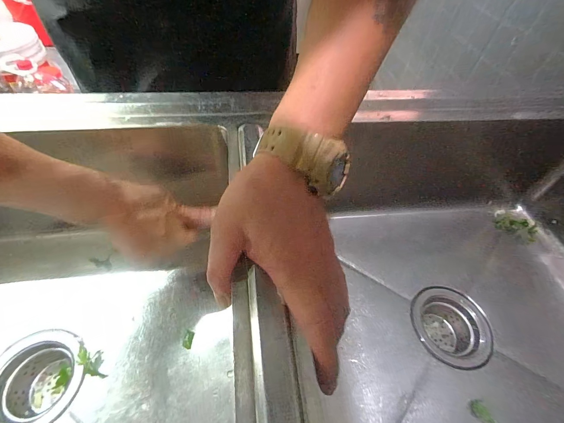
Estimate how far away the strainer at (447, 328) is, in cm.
42.3
